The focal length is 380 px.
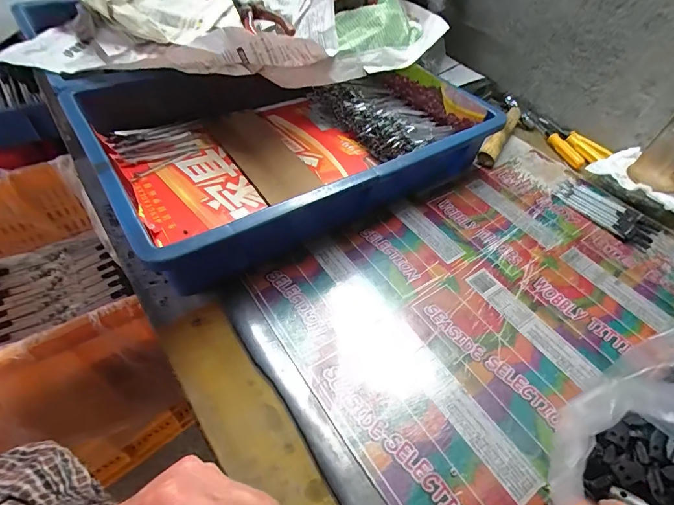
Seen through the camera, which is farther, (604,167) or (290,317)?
(604,167)

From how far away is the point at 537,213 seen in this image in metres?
0.46

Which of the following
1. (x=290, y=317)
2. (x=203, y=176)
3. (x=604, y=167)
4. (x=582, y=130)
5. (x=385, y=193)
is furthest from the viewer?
(x=582, y=130)

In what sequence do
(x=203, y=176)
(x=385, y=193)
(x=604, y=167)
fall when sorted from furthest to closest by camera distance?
(x=604, y=167) > (x=203, y=176) > (x=385, y=193)

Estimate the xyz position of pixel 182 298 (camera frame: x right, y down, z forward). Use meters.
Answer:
(-0.139, 0.041, 0.338)

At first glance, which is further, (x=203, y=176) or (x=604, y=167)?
(x=604, y=167)

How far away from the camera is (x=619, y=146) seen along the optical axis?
531 millimetres

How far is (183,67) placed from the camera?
0.44 m

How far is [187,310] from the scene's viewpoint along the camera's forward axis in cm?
33.1

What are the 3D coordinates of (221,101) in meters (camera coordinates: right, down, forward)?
(-0.155, -0.203, 0.507)

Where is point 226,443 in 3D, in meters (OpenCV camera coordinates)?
(-0.078, 0.134, 0.265)

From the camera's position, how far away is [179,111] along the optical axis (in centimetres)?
51.0

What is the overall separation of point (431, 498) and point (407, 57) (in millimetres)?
502

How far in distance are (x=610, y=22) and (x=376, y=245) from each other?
427 mm

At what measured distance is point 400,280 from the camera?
37.5 cm

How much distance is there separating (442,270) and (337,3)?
435 millimetres

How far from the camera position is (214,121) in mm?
539

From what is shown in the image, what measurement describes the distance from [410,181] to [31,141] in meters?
0.75

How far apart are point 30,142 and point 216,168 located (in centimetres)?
53.1

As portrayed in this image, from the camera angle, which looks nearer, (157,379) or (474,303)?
(474,303)

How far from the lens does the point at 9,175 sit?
23.70 inches

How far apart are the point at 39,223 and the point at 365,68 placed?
0.62 metres

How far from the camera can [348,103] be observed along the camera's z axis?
1.698 ft
